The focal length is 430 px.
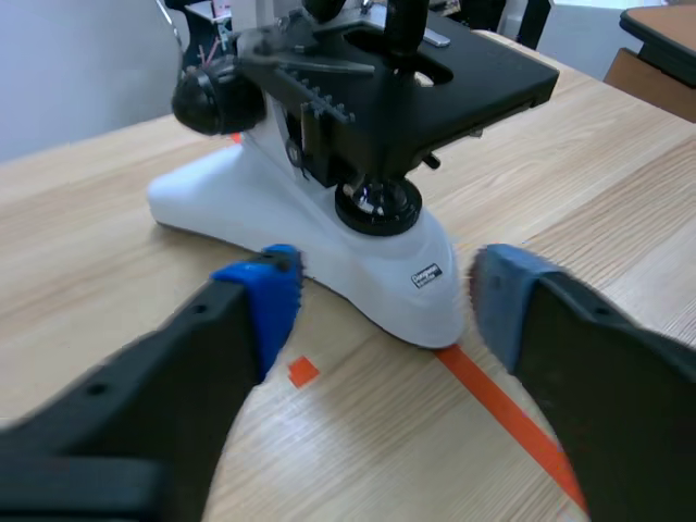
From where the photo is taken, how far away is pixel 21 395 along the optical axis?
289 millimetres

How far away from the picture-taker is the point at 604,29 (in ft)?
4.94

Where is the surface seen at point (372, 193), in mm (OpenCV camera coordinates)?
(15, -54, 305)

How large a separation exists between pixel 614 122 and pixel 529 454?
493mm

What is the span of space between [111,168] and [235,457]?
341 mm

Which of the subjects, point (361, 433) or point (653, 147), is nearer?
point (361, 433)

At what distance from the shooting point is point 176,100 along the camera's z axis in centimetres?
29.9

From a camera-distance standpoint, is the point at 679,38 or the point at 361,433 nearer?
the point at 361,433

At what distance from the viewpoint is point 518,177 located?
0.48 meters

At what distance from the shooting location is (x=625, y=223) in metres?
0.44

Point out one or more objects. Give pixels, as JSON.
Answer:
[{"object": "dark ring", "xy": [377, 225]}]

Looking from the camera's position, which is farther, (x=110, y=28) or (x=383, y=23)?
(x=110, y=28)

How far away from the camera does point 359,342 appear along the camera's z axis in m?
0.33

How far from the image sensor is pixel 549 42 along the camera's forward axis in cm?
158.2

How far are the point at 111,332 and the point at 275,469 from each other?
0.17 meters

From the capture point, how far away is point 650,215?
1.482 ft

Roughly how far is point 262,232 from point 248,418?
14.1cm

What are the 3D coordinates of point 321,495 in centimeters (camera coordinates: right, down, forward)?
(-1.9, 13.9, 26.1)
